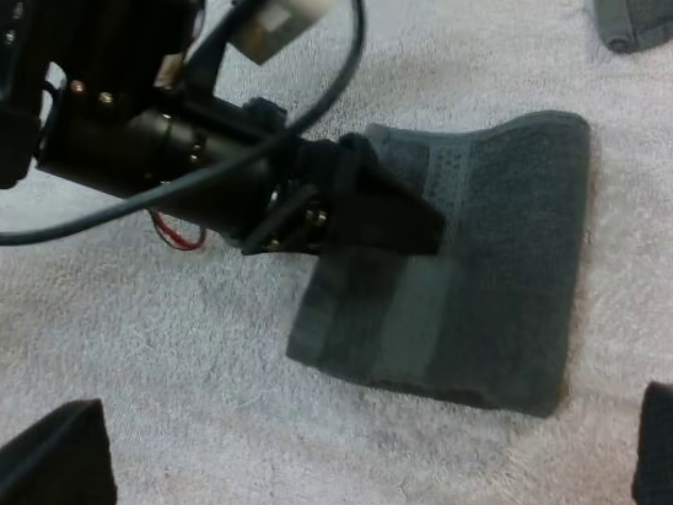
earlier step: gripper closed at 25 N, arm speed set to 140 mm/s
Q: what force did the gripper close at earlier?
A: It closed at 25 N.
Q: The surface at (28, 106) is how far from the camera? Roughly is fine.
A: ~0.29 metres
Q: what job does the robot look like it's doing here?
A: It looks like a robot arm is folding or handling a small dark cloth.
Q: Depth to the surface at (224, 354), please. Roughly is fine.
A: ~0.45 metres
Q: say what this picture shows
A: A black robot gripper is over a folded dark grey-green cloth lying on a pale, fuzzy surface.
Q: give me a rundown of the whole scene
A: A black robot arm with a loose grey cable reaches in from the upper left over a folded dark cloth. The cloth lies on a light, fuzzy surface, with part of another dark cloth at the top right. Dark gripper parts poke in at the two bottom corners.
Q: Is the surface at (58, 3) or the spot at (652, 9) the nearer one?
A: the surface at (58, 3)
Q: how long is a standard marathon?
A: About 42.2 km
